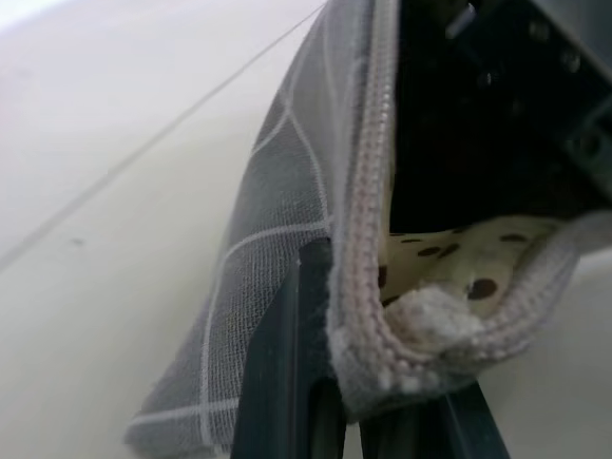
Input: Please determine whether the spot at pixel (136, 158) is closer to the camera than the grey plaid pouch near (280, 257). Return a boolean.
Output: false
